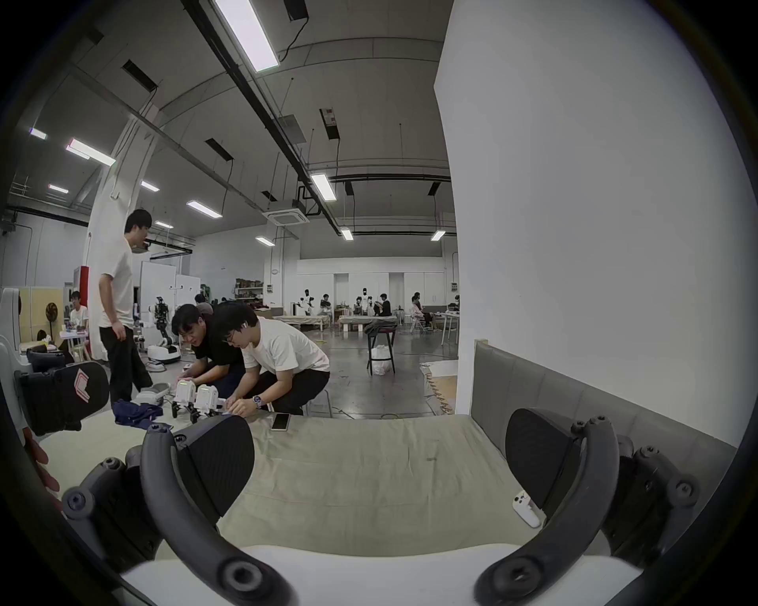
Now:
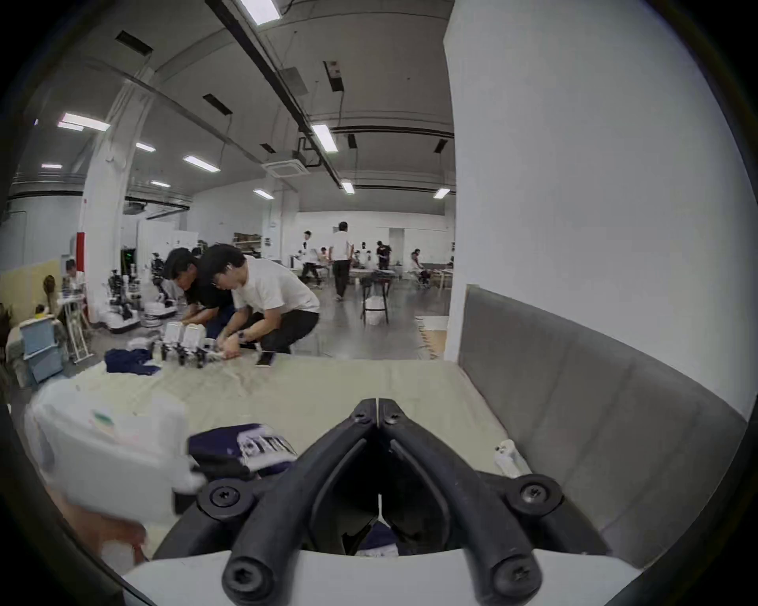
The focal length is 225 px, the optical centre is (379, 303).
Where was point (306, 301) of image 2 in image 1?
[317, 360]
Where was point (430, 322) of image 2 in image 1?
[437, 368]
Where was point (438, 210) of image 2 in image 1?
[435, 252]
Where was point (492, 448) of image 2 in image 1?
[512, 499]
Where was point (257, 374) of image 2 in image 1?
[274, 438]
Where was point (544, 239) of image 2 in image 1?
[550, 302]
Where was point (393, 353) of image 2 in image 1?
[402, 403]
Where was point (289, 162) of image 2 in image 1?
[290, 211]
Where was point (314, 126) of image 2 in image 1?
[313, 175]
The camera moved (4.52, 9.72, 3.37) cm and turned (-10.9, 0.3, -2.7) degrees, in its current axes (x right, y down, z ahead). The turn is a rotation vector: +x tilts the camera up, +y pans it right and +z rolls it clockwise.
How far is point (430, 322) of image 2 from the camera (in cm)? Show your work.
Same point in image 1: (437, 368)
Lens distortion: small
Without the rotation = (437, 368) rotated by (10.9, -0.3, 2.7) degrees = (432, 326)
Shift in y = 326 - 322 = 4 px, too small to triangulate
Depth by eye: about 342.0 cm
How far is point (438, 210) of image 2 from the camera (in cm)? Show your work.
Same point in image 1: (435, 252)
Lens distortion: too large to triangulate
Depth by eye: about 717.8 cm
